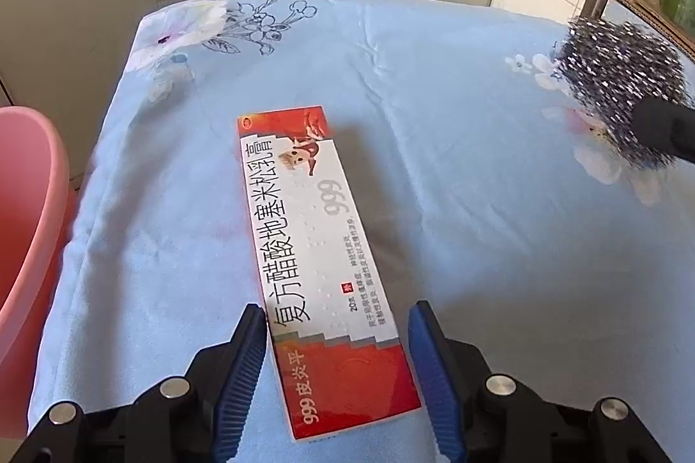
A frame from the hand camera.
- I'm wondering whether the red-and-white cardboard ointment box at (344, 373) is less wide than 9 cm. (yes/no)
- Yes
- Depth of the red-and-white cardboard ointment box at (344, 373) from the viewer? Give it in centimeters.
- 11.4 cm
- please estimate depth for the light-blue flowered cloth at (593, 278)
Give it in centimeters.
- 16.4 cm
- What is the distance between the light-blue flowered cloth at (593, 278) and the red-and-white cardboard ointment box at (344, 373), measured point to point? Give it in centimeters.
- 13.5 cm
